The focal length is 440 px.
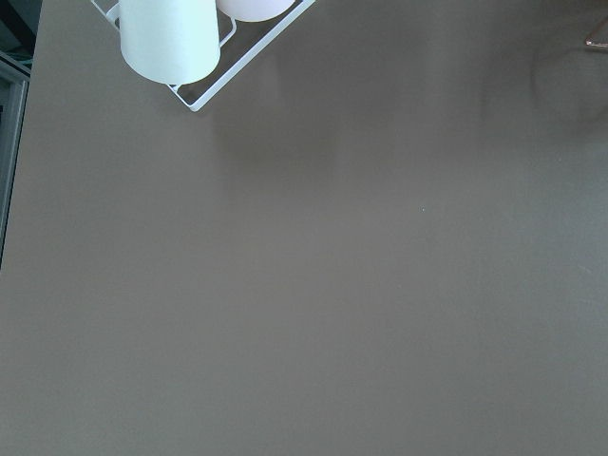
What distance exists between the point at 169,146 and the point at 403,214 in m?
0.232

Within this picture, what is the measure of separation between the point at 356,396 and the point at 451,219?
182 millimetres

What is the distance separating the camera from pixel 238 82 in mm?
428

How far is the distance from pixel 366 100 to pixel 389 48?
0.054 meters

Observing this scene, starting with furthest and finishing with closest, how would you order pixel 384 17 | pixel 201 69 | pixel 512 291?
pixel 384 17, pixel 512 291, pixel 201 69

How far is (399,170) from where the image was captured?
41.0cm

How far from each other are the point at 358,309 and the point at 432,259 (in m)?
0.081

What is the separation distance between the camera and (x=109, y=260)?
0.423m

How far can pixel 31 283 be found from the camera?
42.6 cm

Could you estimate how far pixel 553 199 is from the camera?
1.310ft

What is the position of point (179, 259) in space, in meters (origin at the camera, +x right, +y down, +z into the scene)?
(-0.119, 0.028, 0.418)

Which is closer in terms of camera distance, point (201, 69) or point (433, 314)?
point (201, 69)

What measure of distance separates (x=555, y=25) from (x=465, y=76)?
96 mm

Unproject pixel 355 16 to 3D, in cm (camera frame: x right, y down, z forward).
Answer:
(4.9, -20.6, 42.5)

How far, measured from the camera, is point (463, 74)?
1.356ft

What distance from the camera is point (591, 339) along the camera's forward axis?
38.8cm

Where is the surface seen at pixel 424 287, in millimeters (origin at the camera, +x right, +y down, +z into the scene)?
(108, 52, 401)

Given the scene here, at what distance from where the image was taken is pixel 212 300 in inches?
16.26

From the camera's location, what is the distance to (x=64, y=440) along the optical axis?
41.3cm

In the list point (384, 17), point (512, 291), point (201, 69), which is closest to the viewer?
point (201, 69)

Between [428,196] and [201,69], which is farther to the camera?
[428,196]

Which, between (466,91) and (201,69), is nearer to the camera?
(201,69)

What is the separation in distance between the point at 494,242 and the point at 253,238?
0.220 m
